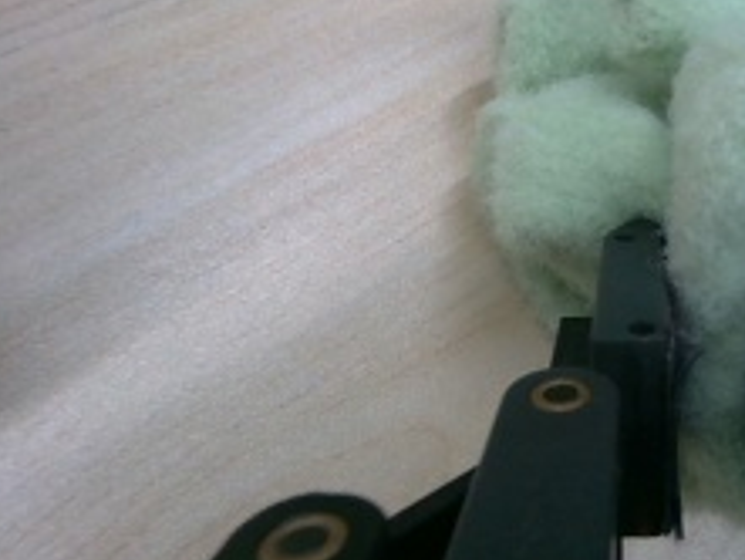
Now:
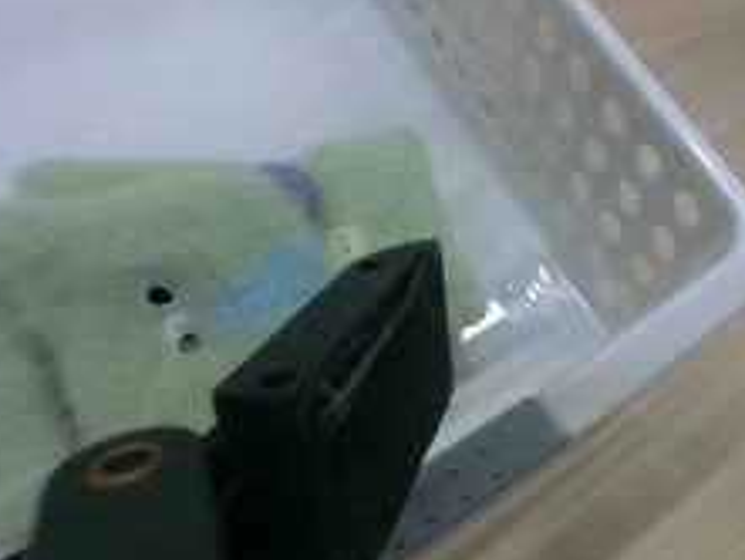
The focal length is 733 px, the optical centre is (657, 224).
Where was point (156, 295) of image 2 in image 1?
moved
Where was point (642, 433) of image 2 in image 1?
out of view
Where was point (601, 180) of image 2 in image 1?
out of view
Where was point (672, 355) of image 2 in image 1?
out of view
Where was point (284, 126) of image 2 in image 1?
out of view
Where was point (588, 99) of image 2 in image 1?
out of view
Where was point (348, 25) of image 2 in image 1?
out of view
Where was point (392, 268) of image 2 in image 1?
on the gripper
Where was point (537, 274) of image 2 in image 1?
out of view
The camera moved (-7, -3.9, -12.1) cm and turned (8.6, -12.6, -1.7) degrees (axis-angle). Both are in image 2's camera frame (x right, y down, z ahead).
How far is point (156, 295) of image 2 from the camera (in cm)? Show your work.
Match in image 1: it moved, so can't triangulate
Estimated depth ≈ 14.4 cm
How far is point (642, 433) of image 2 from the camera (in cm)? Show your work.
Match in image 1: out of view, so can't triangulate
Estimated depth ≈ 21.3 cm
